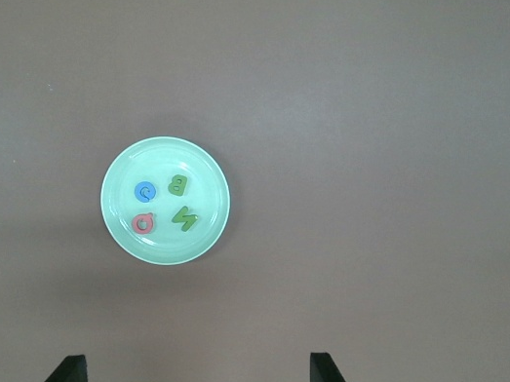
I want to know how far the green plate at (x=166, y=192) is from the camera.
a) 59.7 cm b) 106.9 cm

a) 59.7 cm

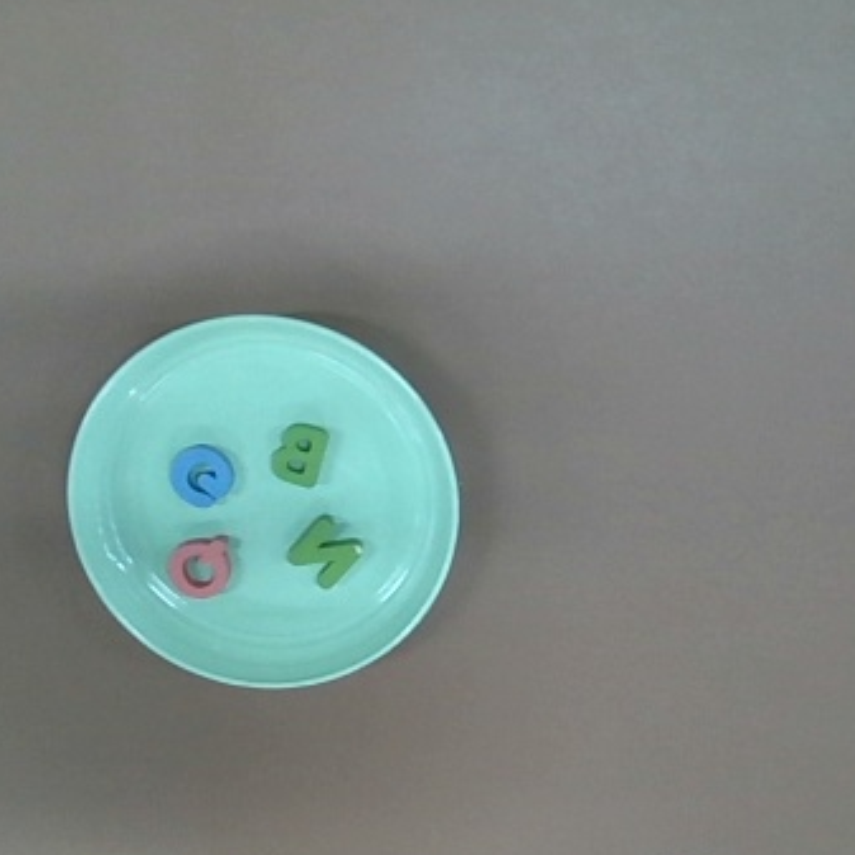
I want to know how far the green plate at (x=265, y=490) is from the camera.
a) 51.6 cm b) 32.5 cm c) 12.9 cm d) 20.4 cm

a) 51.6 cm

